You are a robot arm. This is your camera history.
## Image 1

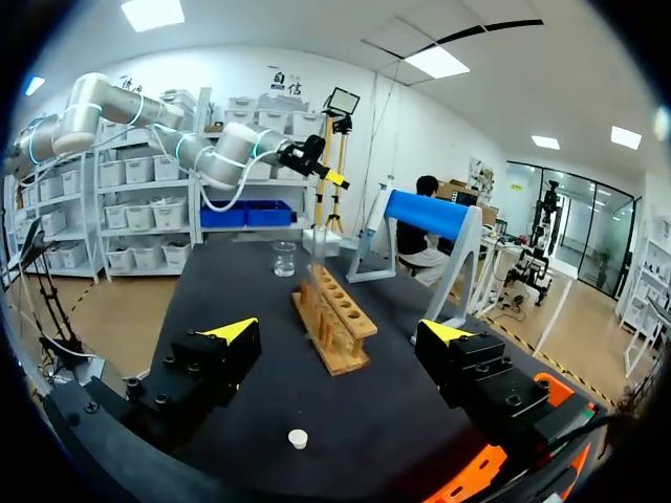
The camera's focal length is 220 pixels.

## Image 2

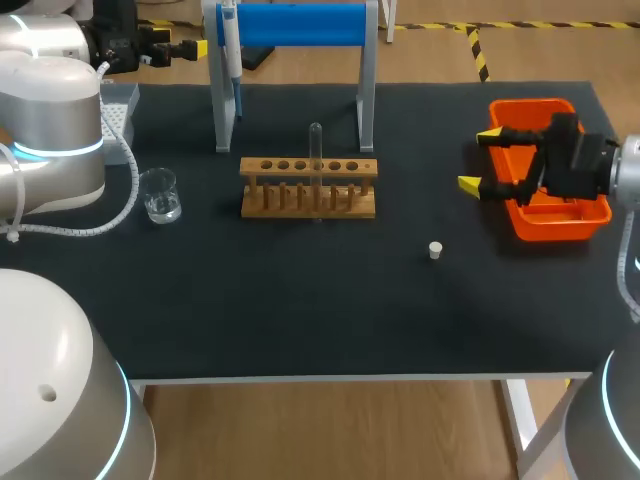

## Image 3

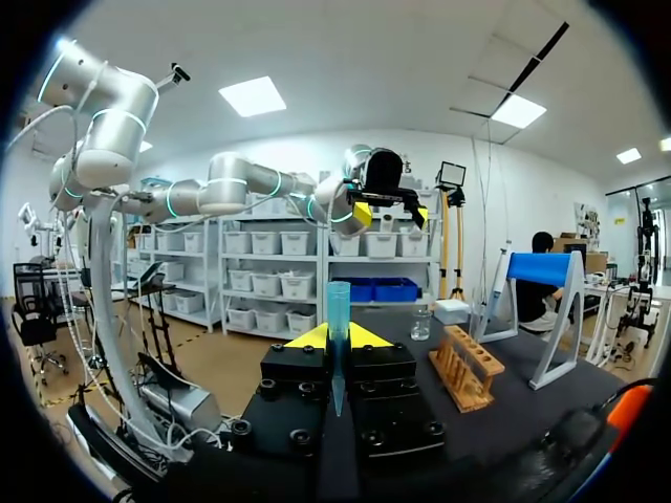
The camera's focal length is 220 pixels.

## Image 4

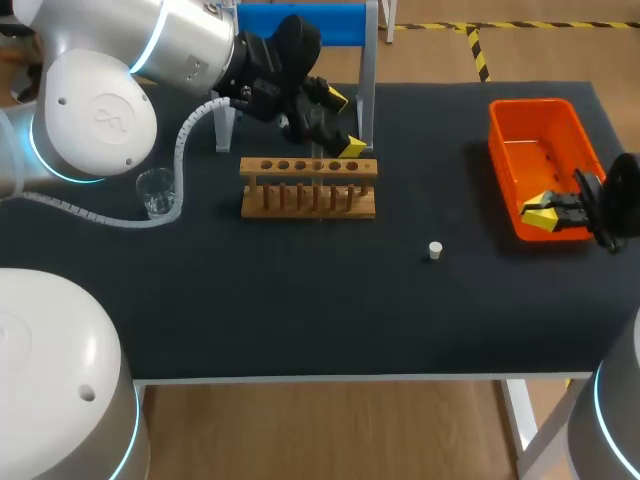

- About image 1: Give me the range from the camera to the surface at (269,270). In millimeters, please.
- 627 millimeters
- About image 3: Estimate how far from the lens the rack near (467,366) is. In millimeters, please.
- 296 millimeters
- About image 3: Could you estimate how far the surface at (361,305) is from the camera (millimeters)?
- 2032 millimeters
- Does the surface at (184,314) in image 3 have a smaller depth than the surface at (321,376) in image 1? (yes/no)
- No
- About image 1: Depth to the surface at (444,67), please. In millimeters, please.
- 1794 millimeters
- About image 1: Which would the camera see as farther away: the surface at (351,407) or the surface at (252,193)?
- The surface at (252,193)
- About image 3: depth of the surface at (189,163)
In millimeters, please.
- 2944 millimeters
